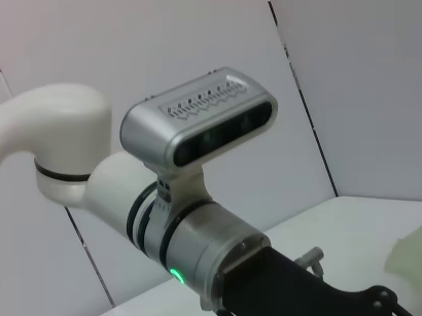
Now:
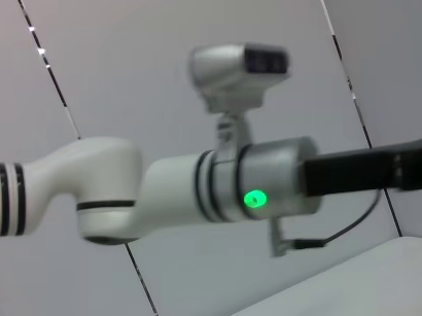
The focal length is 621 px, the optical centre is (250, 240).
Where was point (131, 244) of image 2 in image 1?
[73, 210]
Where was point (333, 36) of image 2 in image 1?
[269, 2]
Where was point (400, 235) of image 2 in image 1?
[336, 195]
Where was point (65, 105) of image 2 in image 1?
out of view
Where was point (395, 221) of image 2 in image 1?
[331, 181]
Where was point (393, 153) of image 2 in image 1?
moved
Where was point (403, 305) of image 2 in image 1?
[338, 257]
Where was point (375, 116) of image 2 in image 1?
[309, 79]
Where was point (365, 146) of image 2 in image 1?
[301, 109]
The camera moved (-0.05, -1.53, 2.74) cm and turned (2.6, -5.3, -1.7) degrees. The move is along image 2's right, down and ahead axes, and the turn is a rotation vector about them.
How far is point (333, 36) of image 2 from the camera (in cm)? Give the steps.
Match in image 1: (269, 2)
Lens distortion: small
Without the rotation = (269, 2) rotated by (-2.6, 5.3, 1.7) degrees = (333, 34)
Shift in y = 34 - 36 = -2 px, too small to triangulate
Estimated depth ≈ 93.6 cm
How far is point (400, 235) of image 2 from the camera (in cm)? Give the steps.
Match in image 1: (336, 195)
Lens distortion: small
Without the rotation = (336, 195) rotated by (-2.6, 5.3, 1.7) degrees = (396, 226)
Shift in y = 226 - 235 = -9 px, too small to triangulate
Estimated depth ≈ 100.9 cm
